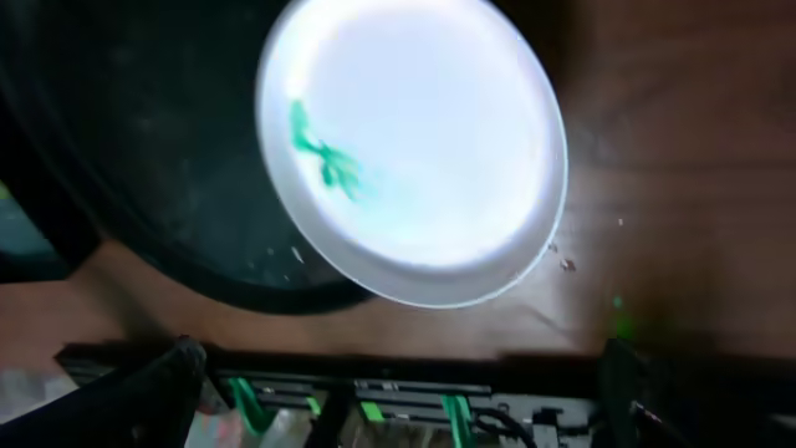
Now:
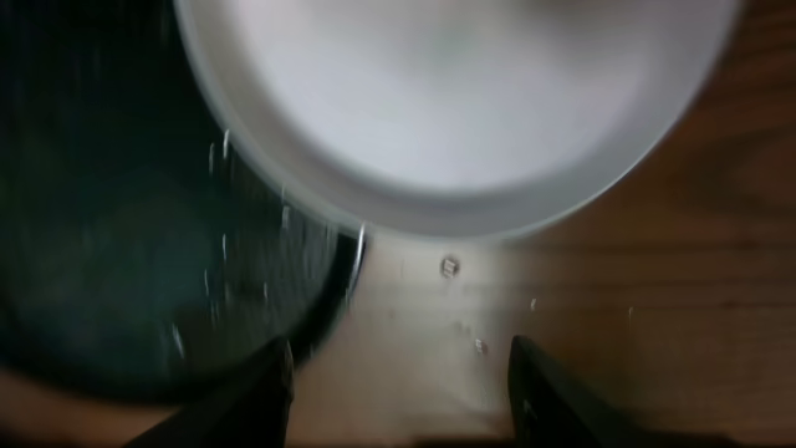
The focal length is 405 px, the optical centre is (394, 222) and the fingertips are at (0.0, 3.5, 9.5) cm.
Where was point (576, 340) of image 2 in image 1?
[662, 258]
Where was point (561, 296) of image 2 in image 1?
[647, 214]
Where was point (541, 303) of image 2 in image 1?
[629, 220]
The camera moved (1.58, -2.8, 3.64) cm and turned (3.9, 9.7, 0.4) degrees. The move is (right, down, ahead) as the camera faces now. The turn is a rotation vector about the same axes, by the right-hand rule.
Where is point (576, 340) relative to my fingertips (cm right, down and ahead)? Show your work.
Match in image 1: (662, 258)
Lens distortion: small
With the camera's turn undone = (662, 258) rotated by (-3.9, -9.7, -0.4) degrees = (574, 280)
Disparity in y = 280 - 340 = -60 px
Pixels from centre = 280 - 222 = 58 px
Depth = (focal length * move down - pixels from centre * move ahead) / disparity = (405 * (-2.8) - 58 * 3.64) / (-60) = (-1134 - 211.12) / (-60) = -1345.12 / (-60) = 22.4 cm
Right of the camera = (x - centre x) * depth / focal length = (576 - 394) * 22.4 / 405 = 10.1 cm
Down from the camera = (y - centre y) * depth / focal length = (340 - 222) * 22.4 / 405 = 6.5 cm
From the fingertips = (right, down, depth) - fingertips = (10.1, 6.5, 22.4) - (0.0, 3.5, 9.5) = (10.1, 3.0, 12.9) cm
If I closed now, would that point be between the fingertips? no
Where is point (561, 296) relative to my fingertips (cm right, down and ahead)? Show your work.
Match in image 1: (647, 214)
Lens distortion: small
With the camera's turn undone = (647, 214) rotated by (-3.9, -9.7, -0.4) degrees = (560, 240)
Disparity in y = 240 - 296 = -56 px
Pixels from centre = 240 - 222 = 18 px
Depth = (focal length * move down - pixels from centre * move ahead) / disparity = (405 * (-2.8) - 18 * 3.64) / (-56) = (-1134 - 65.52) / (-56) = -1199.52 / (-56) = 21.4 cm
Right of the camera = (x - centre x) * depth / focal length = (561 - 394) * 21.4 / 405 = 8.8 cm
Down from the camera = (y - centre y) * depth / focal length = (296 - 222) * 21.4 / 405 = 3.9 cm
From the fingertips = (right, down, depth) - fingertips = (8.8, 3.9, 21.4) - (0.0, 3.5, 9.5) = (8.8, 0.4, 11.9) cm
If I closed now, would that point be between the fingertips? no
